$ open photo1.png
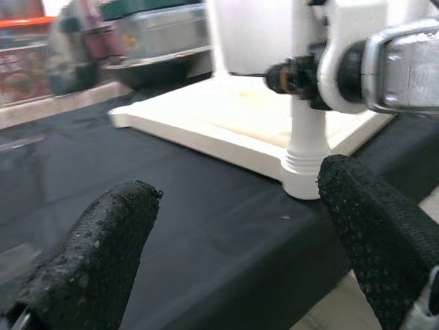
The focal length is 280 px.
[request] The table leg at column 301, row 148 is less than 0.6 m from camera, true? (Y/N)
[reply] Y
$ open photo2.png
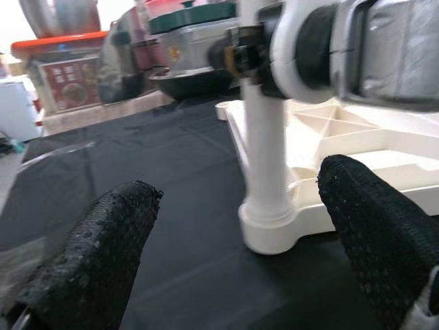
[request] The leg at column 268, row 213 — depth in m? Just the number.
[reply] 0.234
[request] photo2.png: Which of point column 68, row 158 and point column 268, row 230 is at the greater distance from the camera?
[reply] point column 68, row 158
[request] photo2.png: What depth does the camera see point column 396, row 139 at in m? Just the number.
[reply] 0.367
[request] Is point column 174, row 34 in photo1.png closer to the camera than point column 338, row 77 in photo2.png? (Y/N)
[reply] N
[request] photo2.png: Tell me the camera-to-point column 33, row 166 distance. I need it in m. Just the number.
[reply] 0.555
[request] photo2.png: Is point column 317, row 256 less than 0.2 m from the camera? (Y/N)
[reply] N
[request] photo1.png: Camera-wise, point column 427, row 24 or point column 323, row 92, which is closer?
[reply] point column 427, row 24
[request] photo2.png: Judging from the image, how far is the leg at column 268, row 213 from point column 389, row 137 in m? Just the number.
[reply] 0.244
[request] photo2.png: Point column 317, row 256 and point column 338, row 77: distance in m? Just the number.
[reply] 0.175
